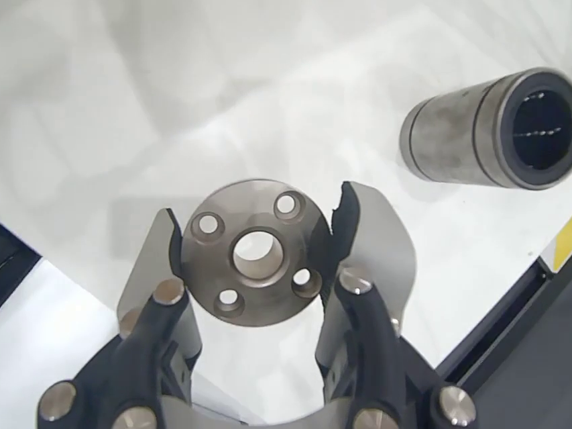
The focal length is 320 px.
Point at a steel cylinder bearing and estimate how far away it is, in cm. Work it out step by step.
Location: (487, 129)
Opposite edges: (493, 80), (493, 186)
Apparent size = 186 - 80 = 106 px
True size ≈ 4.8 cm
Distance = focal length * true size / apparent size = 320 * 4.8 / 106 = 14.5 cm
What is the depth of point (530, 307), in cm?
48.7
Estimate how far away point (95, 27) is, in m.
0.163
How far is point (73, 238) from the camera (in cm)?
17.9
